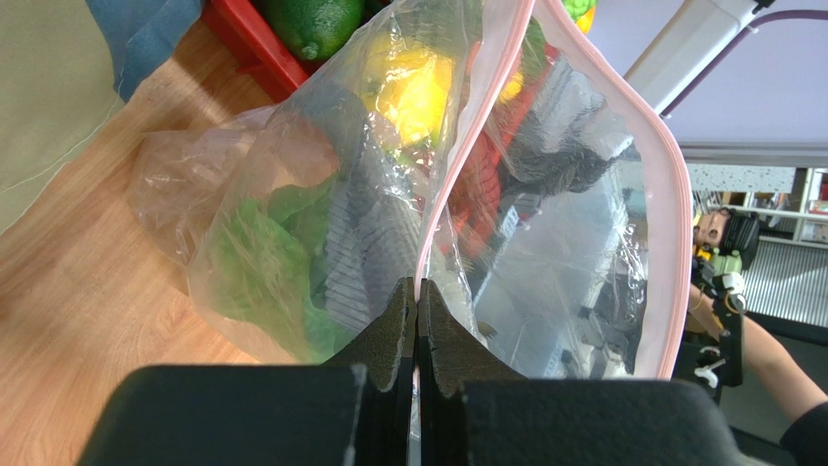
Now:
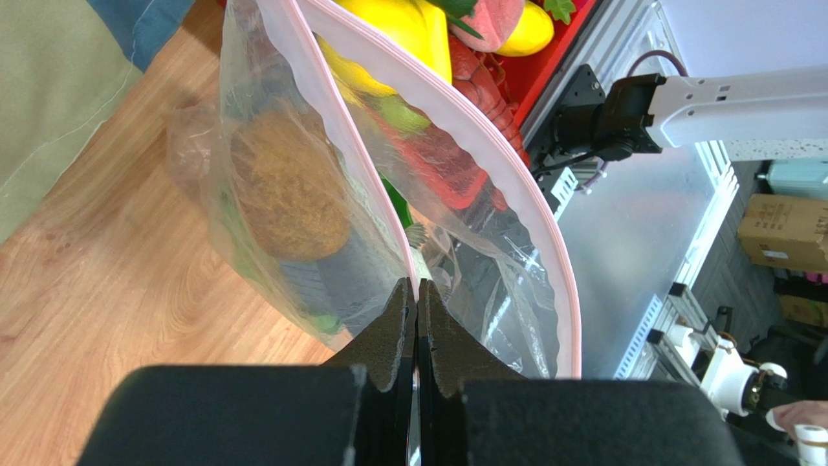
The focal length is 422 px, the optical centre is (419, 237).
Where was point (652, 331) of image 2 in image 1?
[564, 351]
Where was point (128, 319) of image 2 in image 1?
[57, 397]
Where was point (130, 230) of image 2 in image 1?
[70, 285]
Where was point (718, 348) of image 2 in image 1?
[610, 361]
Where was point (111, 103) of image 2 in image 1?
[85, 142]
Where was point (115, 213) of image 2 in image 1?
[50, 266]
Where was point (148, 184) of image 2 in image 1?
[97, 229]
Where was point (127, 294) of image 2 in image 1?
[58, 367]
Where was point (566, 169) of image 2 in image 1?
[512, 207]
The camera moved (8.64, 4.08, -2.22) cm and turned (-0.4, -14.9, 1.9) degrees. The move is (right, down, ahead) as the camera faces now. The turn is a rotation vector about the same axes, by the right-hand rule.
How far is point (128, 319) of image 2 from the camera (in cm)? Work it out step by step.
In image 1: (57, 397)
Lens distortion: small
Corrected for the turn = (57, 397) rotated by (0.4, 14.9, -1.9) degrees = (221, 377)
Shift in x = 221 - 128 = 93 px
Pixels from centre = 221 - 419 = -198 px
Depth = (focal length × move right - pixels from centre × move ahead) / shift = (422 × 8.64 - (-198) × (-2.22)) / 93 = (3646.08 - 439.56) / 93 = 3206.52 / 93 = 34.5 cm
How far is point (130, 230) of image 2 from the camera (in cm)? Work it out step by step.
In image 1: (70, 285)
Lens distortion: small
Corrected for the turn = (70, 285) rotated by (0.4, 14.9, -1.9) degrees = (227, 283)
Shift in x = 227 - 130 = 97 px
Pixels from centre = 227 - 419 = -192 px
Depth = (focal length × move right - pixels from centre × move ahead) / shift = (422 × 8.64 - (-192) × (-2.22)) / 97 = (3646.08 - 426.24) / 97 = 3219.84 / 97 = 33.2 cm
